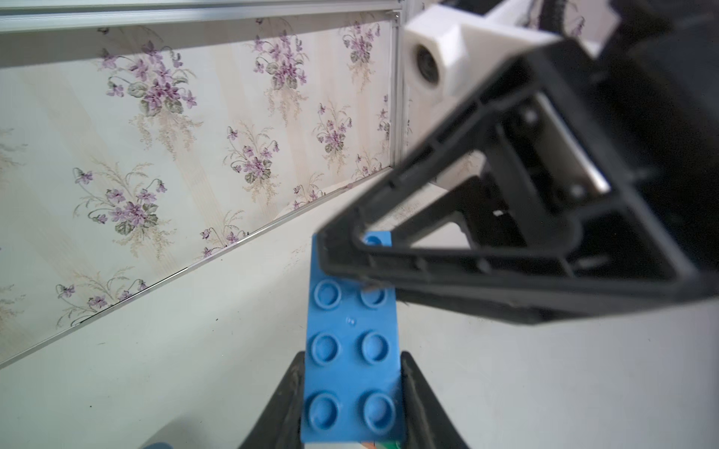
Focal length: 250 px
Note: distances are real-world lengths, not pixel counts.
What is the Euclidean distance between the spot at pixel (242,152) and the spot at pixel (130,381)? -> ~398 mm
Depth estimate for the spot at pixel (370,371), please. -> ~84 mm
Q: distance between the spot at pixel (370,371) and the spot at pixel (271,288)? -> ~399 mm
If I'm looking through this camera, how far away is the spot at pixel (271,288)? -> ~447 mm
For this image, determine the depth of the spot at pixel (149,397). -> ~321 mm
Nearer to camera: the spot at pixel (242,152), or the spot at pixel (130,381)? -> the spot at pixel (130,381)
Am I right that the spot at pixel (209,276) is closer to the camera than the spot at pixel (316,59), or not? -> yes
